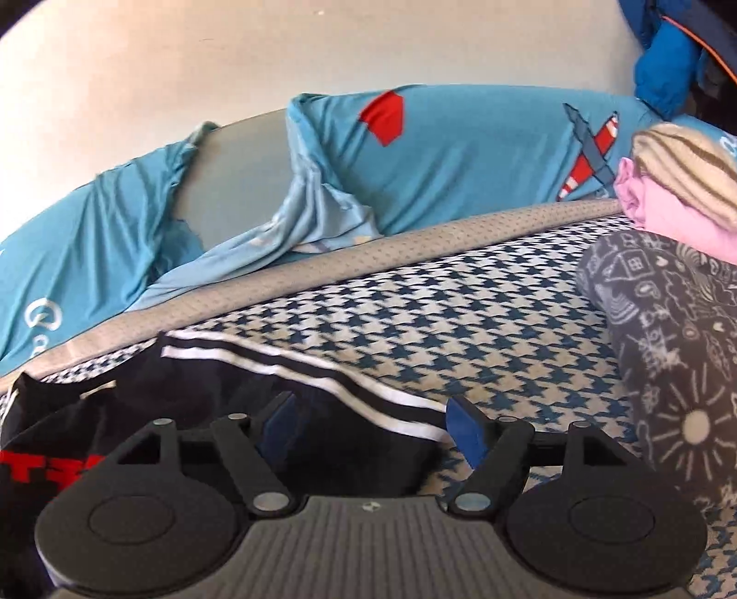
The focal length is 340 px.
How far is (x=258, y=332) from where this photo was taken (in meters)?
0.285

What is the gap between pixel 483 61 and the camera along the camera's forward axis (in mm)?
356

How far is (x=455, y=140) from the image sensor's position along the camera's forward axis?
0.333 metres

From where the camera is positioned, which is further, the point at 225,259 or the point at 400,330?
the point at 225,259

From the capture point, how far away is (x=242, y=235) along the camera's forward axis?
319 millimetres

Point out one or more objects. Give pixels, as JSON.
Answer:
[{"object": "blue jacket", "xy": [663, 55]}]

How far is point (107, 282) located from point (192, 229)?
0.124m

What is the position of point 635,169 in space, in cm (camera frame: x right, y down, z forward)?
(38.1, -21.6, 34.8)

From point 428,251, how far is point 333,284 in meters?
0.100

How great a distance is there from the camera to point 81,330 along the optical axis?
0.994 ft

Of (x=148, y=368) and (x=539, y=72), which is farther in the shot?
(x=539, y=72)

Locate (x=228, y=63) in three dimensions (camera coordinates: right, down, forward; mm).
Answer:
(-166, -300, 293)

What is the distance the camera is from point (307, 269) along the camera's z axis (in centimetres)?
31.9

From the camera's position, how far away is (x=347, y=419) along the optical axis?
20.3 centimetres

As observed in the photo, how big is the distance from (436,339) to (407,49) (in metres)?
0.364

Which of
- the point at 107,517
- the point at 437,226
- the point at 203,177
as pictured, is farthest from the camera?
the point at 437,226

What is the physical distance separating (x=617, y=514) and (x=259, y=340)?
271 mm

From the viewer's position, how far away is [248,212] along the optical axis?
1.039 feet
